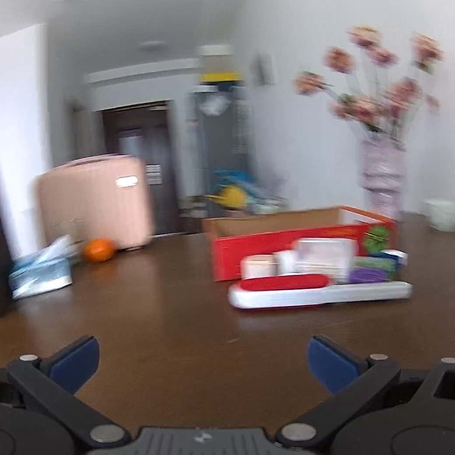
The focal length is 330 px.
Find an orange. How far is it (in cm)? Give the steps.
Pixel: (100, 250)
Edges: (83, 254), (114, 246)
Apparent span = √((114 - 83)² + (254 - 246)²) = 32 px
Actual span ≈ 7.6 cm
Depth = focal length · actual span / apparent span = 330 · 7.6 / 32 = 78.4 cm
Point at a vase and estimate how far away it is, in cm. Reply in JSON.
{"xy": [380, 155], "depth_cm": 80.2}
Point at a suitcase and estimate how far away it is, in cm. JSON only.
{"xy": [95, 197], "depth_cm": 77.3}
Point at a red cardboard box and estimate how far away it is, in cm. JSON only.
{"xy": [236, 238], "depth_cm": 50.6}
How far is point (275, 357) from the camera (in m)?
0.295
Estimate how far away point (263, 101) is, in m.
2.576
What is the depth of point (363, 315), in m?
0.345
